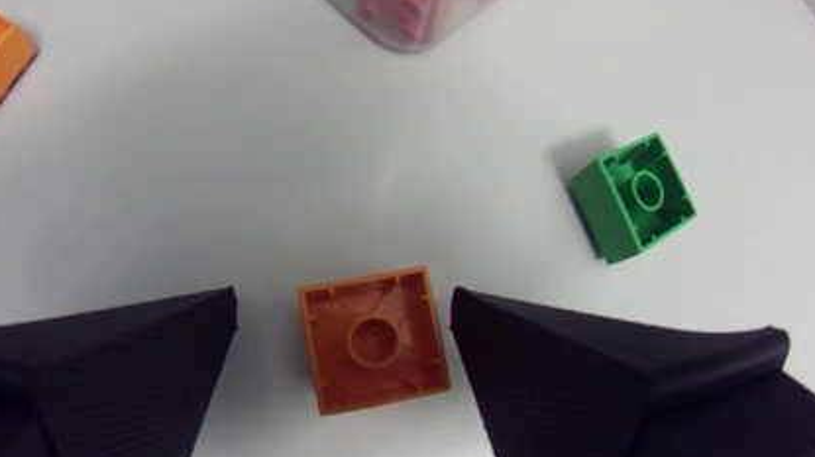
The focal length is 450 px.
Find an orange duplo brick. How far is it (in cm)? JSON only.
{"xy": [370, 314], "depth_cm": 10.3}
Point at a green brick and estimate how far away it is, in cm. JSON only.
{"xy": [627, 189], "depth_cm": 11.9}
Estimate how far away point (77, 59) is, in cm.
15.2
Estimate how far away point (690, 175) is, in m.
0.142
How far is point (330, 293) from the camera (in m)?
0.104
